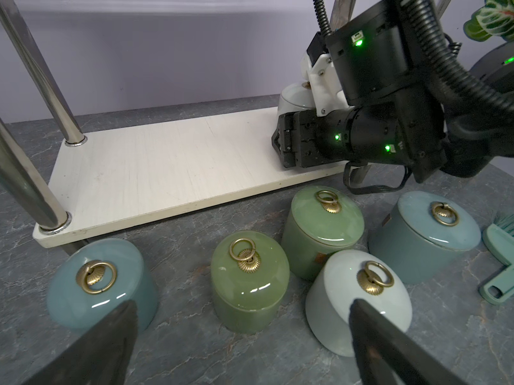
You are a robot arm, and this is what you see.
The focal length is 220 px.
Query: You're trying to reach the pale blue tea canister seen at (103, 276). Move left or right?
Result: Confirmed: left.
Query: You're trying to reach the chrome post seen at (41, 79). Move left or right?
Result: Confirmed: left.
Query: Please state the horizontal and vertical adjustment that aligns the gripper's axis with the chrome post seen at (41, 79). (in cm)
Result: To center the chrome post seen at (41, 79) on the tool axis, the gripper moves 25.0 cm left and 8.1 cm up.
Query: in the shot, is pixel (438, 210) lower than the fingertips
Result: No.
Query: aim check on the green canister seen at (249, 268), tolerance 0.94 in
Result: No.
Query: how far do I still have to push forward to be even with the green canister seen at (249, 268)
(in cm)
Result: Looks like 7.9 cm.
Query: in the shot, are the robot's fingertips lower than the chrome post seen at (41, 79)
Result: Yes.
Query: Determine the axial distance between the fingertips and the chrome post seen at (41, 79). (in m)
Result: About 0.243 m along the axis.
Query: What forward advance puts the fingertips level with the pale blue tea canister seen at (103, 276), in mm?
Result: The pale blue tea canister seen at (103, 276) is 69 mm ahead.
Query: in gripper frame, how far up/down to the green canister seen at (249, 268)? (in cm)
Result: The up/down move of the end effector in its own frame that lines it up with the green canister seen at (249, 268) is 5.6 cm down.
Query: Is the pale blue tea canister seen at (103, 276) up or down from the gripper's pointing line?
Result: In the tool frame, the vertical direction toward the pale blue tea canister seen at (103, 276) is down.
